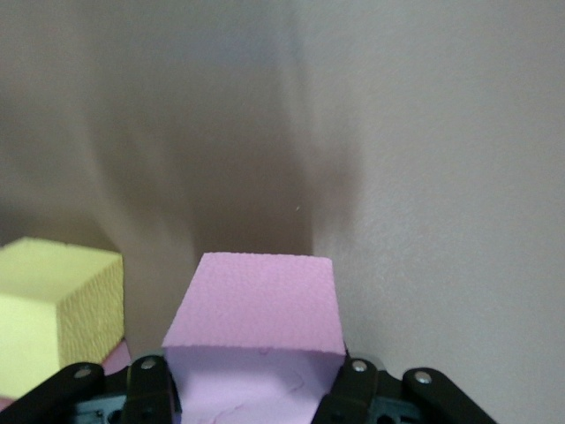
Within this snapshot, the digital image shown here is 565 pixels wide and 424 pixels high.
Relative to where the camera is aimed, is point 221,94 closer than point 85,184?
Yes

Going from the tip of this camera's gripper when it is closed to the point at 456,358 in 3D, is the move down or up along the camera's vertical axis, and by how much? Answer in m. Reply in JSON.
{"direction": "down", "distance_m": 0.027}

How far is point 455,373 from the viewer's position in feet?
0.706

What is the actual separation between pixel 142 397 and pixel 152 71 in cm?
15.6

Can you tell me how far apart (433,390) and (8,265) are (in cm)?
20.9

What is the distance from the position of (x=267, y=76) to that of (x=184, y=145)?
0.058 meters

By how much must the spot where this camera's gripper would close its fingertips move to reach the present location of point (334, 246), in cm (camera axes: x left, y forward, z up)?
(-3.9, 3.4, 4.5)

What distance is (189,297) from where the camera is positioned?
0.130 m

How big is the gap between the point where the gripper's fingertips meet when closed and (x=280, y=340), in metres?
0.057

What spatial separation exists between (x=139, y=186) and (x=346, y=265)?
0.424ft

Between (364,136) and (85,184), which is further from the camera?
(85,184)

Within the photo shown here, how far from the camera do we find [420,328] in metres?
0.209

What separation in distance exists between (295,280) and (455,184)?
0.106 meters

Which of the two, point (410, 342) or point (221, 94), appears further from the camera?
point (410, 342)

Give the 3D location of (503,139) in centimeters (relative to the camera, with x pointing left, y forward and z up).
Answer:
(-11.2, 17.5, 3.9)

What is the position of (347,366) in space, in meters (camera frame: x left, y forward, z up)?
(-0.021, 0.115, -0.051)

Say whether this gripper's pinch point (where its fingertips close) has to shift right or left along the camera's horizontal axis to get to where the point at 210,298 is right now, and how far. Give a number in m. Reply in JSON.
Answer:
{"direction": "left", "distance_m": 0.018}

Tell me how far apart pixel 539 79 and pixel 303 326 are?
0.541 feet

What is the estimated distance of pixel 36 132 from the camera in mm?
194

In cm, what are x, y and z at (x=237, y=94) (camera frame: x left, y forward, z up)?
(2.5, 17.9, 6.4)

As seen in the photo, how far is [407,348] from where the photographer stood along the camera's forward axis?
0.700ft

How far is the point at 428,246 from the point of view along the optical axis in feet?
0.635

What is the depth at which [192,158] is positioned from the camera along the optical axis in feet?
0.626

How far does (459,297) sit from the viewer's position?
20.1cm

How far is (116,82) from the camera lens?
18.2 centimetres
